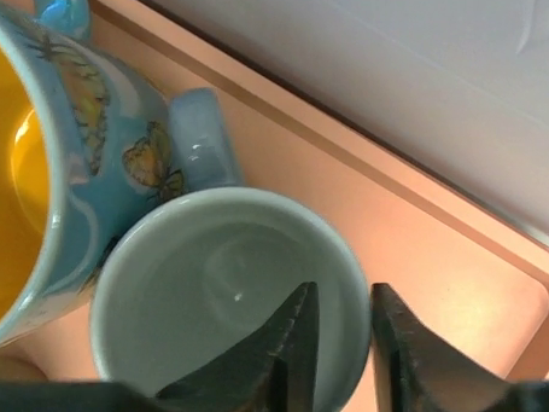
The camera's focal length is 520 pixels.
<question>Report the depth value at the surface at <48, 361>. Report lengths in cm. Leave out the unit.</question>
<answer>23.7</answer>
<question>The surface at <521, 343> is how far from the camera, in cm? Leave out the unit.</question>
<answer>20.6</answer>
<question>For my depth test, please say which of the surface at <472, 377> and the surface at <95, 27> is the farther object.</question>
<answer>surface at <95, 27></answer>
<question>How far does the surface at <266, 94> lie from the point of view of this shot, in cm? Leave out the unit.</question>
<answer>19.7</answer>
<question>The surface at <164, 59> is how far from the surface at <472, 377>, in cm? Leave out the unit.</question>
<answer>18.4</answer>
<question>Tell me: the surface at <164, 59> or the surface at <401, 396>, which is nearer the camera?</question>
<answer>surface at <401, 396></answer>
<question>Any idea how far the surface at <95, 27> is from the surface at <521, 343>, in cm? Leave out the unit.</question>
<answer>21.9</answer>
